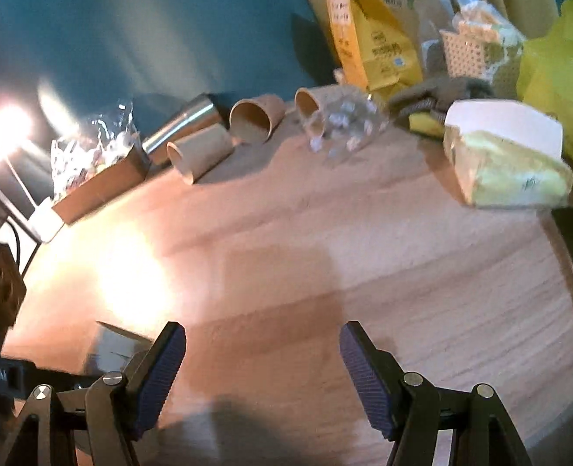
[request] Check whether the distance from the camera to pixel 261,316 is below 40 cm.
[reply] yes
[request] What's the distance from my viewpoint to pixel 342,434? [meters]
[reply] 0.125 m
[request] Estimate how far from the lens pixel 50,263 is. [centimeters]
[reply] 40.0 cm
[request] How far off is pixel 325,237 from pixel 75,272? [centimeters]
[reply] 39.3 cm
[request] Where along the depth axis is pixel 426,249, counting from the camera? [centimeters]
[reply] 19.4 cm
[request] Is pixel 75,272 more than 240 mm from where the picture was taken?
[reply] yes
